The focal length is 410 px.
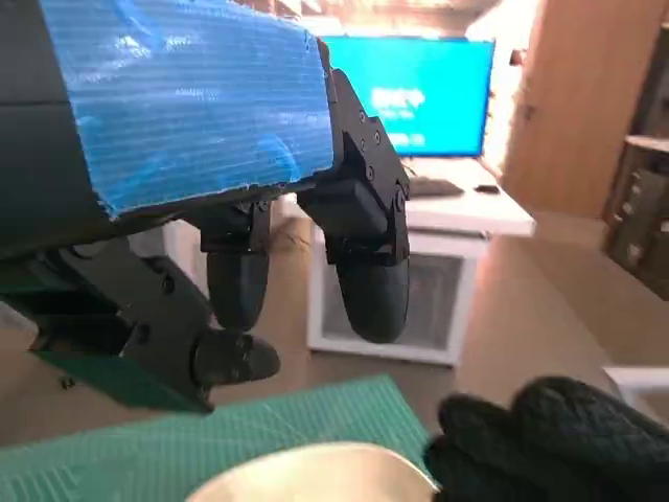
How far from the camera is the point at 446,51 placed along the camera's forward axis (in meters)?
1.252

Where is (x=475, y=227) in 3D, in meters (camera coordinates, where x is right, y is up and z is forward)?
(0.472, 0.087, 1.363)

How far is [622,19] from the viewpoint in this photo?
2650mm

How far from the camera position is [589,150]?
2.960 m

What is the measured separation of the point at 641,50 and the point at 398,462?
3342 millimetres

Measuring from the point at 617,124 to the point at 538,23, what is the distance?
35.34 inches

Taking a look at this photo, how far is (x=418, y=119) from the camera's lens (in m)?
1.341

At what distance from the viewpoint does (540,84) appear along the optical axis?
117.24 inches

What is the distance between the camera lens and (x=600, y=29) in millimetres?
2722

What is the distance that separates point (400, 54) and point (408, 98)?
0.437ft

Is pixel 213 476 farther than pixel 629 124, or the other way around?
pixel 629 124

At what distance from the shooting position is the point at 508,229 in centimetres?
133.4

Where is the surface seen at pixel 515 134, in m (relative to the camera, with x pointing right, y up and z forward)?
(1.409, 0.920, 3.144)

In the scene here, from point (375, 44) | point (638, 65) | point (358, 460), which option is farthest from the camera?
point (638, 65)

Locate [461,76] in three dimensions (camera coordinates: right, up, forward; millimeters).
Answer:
(400, 551, 1270)

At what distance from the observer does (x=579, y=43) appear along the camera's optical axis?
2.802 metres

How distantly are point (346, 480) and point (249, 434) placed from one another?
5.75 inches

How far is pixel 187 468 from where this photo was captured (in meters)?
0.431

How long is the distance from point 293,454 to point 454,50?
1258 mm

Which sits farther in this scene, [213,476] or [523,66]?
[523,66]

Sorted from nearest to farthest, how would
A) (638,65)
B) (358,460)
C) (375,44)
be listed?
(358,460), (375,44), (638,65)

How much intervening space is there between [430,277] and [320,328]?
469mm
